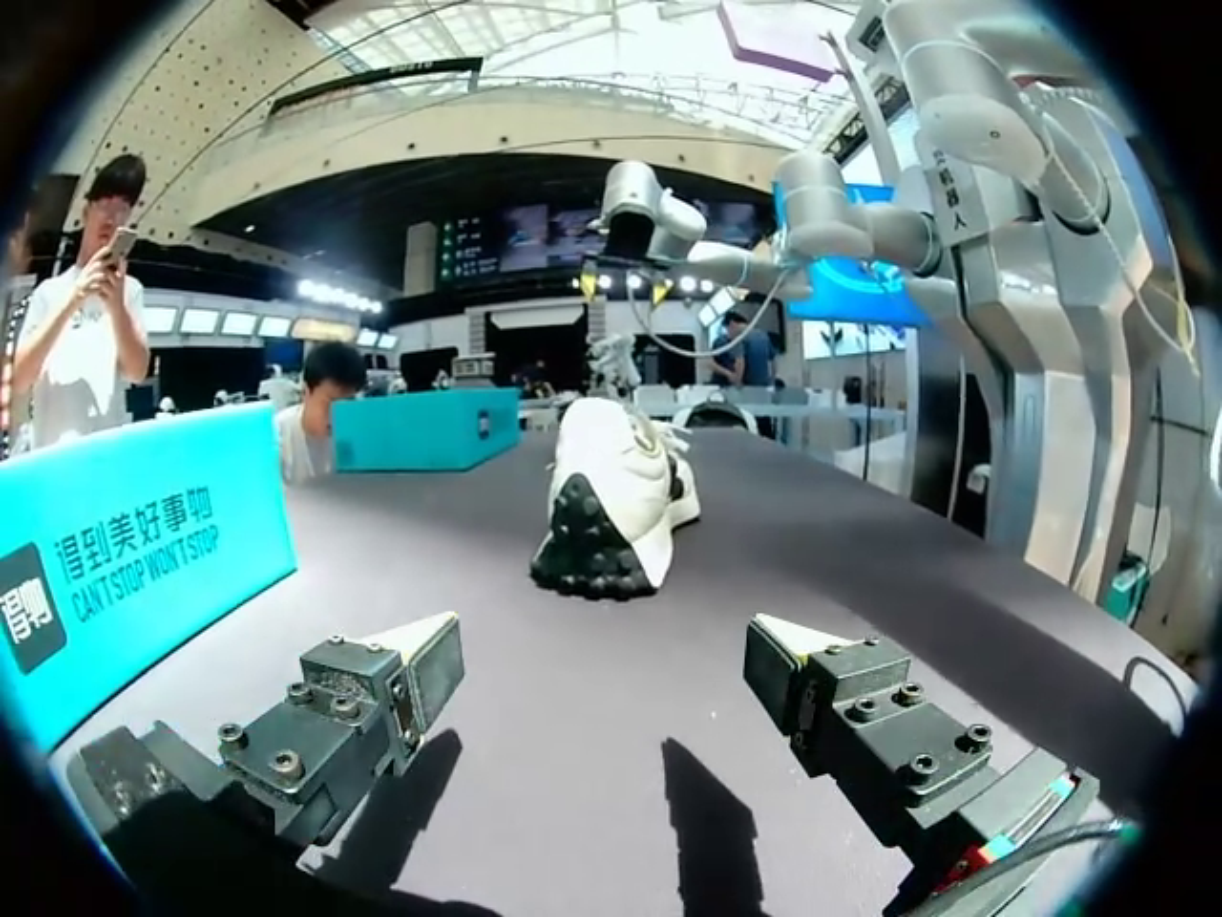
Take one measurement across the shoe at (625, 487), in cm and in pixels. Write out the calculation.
Actual size ≈ 13.1 cm
Endpoints: (602, 597), (641, 412)
Size in the image = sqrt((641 - 602)^2 + (597 - 412)^2) = 189 px
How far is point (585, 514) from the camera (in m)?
0.238
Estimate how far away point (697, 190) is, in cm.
509.6
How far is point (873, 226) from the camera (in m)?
0.463
